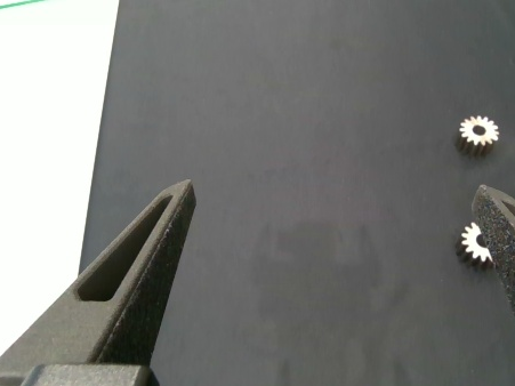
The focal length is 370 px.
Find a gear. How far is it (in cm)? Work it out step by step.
Pixel: (477, 138)
Endpoints: (458, 135), (497, 135)
Size in pixels = 497 − 458 = 39 px
Real size ≈ 4.2 cm
Distance = focal length × real size ÷ size in pixels = 370 × 4.2 ÷ 39 = 39.8 cm
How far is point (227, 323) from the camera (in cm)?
36.7
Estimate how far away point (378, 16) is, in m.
0.560
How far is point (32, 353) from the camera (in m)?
0.066
